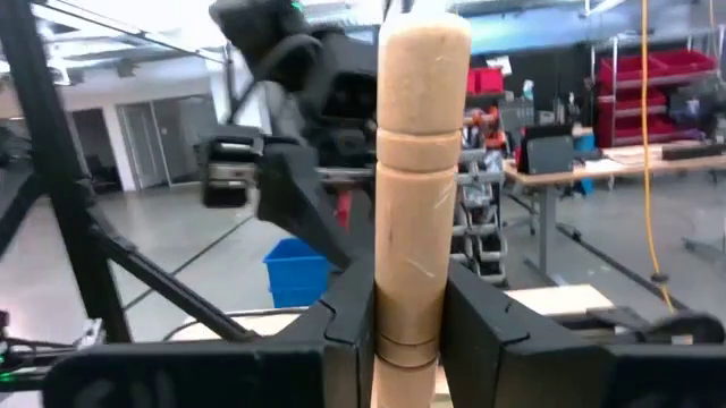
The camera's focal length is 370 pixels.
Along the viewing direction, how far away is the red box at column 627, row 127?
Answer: Its depth is about 4263 mm.
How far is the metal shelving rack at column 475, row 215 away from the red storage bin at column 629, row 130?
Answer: That's roughly 3406 mm.
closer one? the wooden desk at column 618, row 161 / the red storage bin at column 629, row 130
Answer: The wooden desk sits closer.
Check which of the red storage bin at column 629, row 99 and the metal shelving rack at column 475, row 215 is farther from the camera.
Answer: The red storage bin is further away.
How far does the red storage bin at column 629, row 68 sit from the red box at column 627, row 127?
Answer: 708 mm
